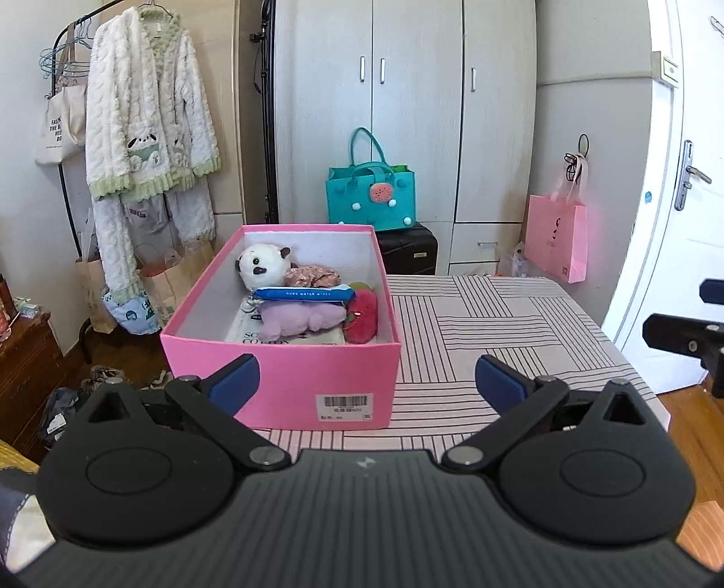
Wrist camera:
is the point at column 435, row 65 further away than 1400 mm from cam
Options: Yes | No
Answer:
No
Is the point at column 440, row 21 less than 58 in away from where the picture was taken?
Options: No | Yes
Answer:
Yes
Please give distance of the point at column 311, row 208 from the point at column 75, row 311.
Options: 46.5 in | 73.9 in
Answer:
46.5 in
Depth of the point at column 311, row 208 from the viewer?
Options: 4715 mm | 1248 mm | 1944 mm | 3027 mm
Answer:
1248 mm
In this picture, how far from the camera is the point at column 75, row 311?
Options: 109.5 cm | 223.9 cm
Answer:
109.5 cm
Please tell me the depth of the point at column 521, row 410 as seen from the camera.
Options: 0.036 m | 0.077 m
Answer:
0.077 m
